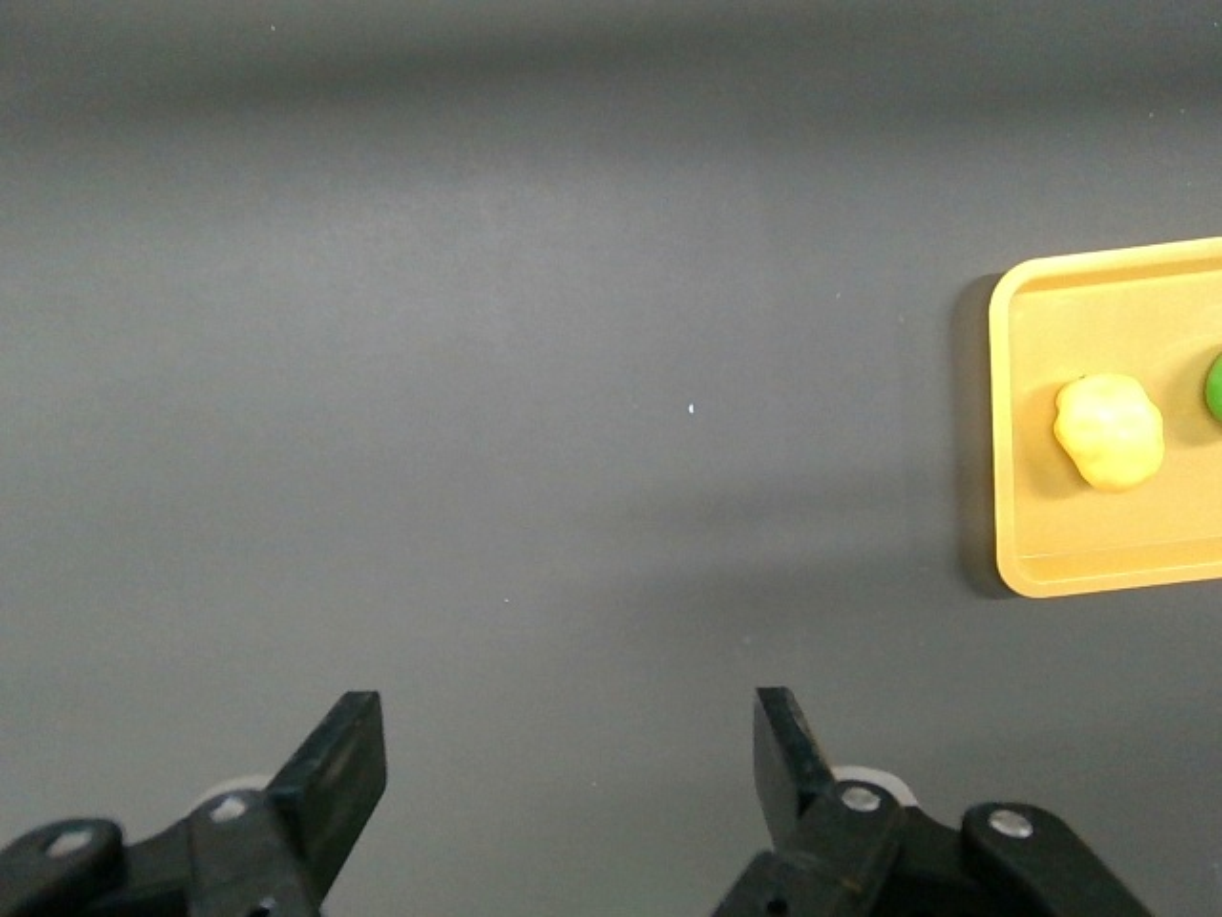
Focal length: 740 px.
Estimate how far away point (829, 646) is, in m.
0.620
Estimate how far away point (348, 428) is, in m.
0.592
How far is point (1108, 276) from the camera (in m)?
0.566
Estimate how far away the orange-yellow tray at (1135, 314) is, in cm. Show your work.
Physical span ≈ 26.2 cm
Edge pixels: (1104, 254), (1113, 588)
Apparent span = √((1113 − 1104)² + (588 − 254)²) = 334 px
Distance = focal length × physical span / apparent span = 740 × 26.2 / 334 = 58.0 cm
